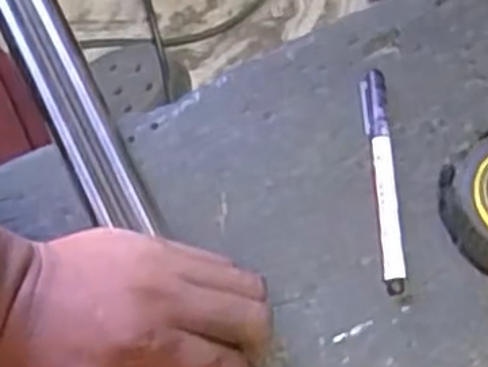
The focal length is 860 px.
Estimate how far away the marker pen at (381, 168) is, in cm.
49.5
